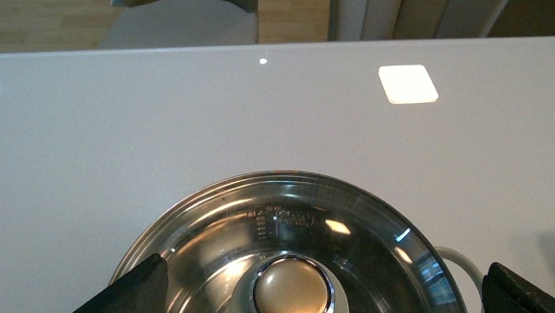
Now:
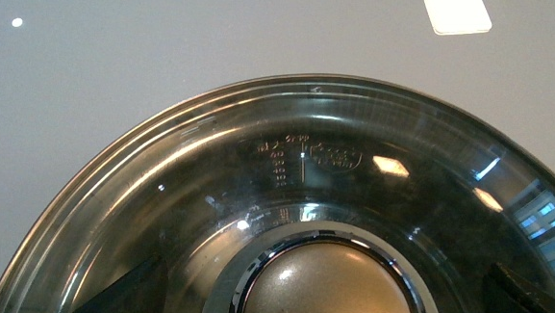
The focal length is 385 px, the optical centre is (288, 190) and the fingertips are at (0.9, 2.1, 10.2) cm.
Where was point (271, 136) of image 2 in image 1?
[257, 207]
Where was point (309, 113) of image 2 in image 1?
[281, 193]
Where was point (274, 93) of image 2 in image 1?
[259, 181]
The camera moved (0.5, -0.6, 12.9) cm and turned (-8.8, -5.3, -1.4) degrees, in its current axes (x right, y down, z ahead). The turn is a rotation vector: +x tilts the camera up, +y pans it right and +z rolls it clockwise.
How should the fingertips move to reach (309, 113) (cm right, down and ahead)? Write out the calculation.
Same point in image 1: (281, 193)
Lens distortion: too large to triangulate
Estimated depth ~ 18.1 cm
Right of the camera = (x - centre x) * depth / focal length = (309 - 288) * 18.1 / 385 = 1.0 cm
Down from the camera = (y - centre y) * depth / focal length = (113 - 190) * 18.1 / 385 = -3.6 cm
Offset = (right, down, depth) - fingertips = (1.0, -3.6, 18.1) - (0.9, 2.1, 10.2) = (0.1, -5.7, 7.9) cm
Would closing now pinch that exact spot? no
